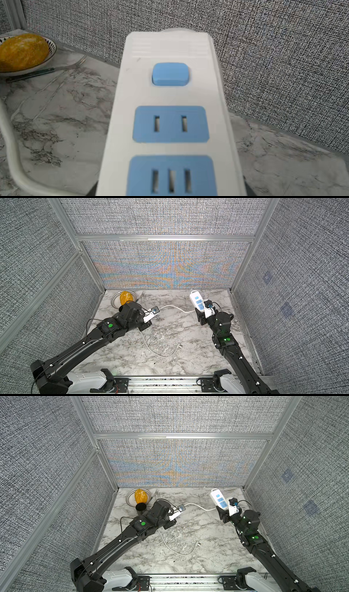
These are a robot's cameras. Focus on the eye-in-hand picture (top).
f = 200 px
1. Length of the blue button near (171,74)? [inches]
Roughly 0.7 inches.
2. Straight-line distance, the blue button near (171,74) to the power strip near (171,139)? [inches]
Roughly 1.3 inches.
